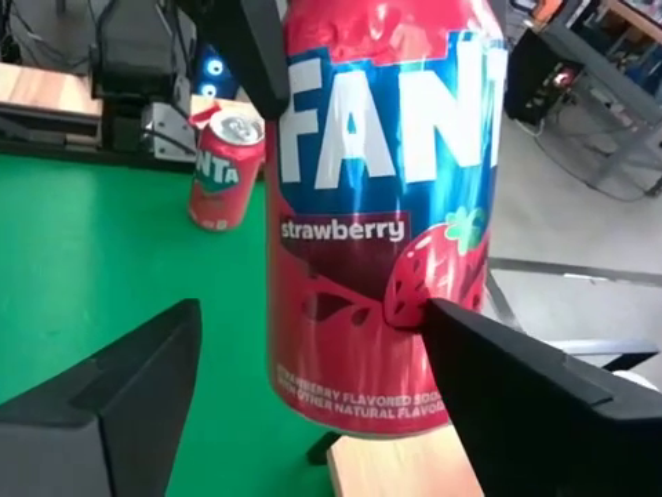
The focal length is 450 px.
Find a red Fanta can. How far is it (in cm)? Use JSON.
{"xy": [385, 133], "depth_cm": 10.1}
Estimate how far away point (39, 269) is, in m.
0.41
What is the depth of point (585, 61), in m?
2.79
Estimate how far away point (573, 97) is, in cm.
306.2
